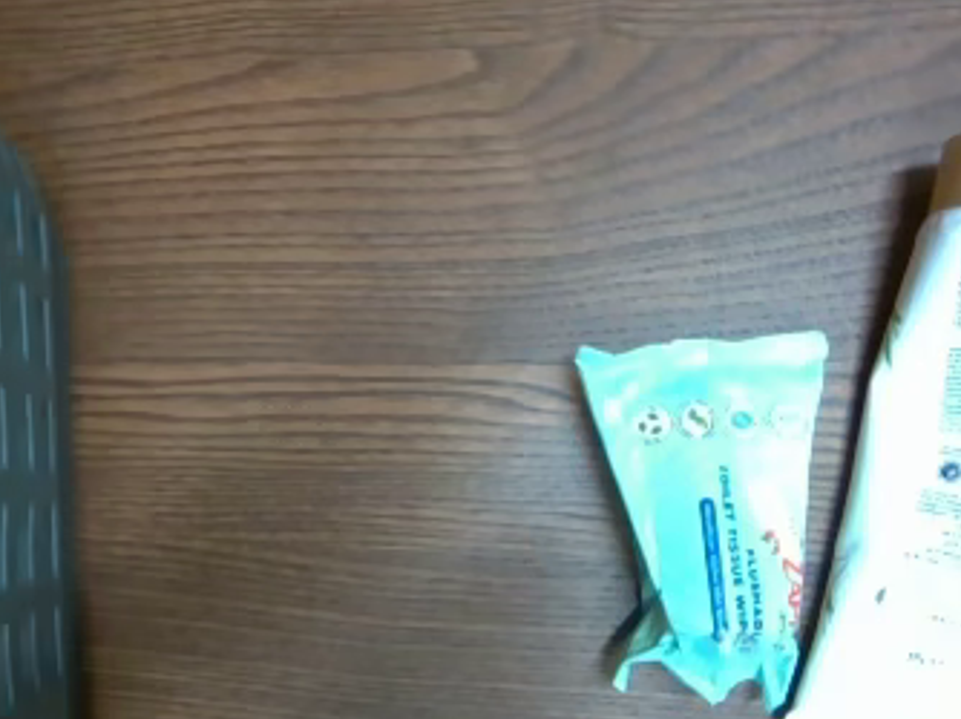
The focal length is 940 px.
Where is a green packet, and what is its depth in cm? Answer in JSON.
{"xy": [700, 404], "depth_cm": 31.5}
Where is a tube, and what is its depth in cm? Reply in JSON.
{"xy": [925, 665], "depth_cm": 30.6}
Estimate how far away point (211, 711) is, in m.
0.368
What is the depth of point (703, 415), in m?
0.314
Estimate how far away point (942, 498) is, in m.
0.303
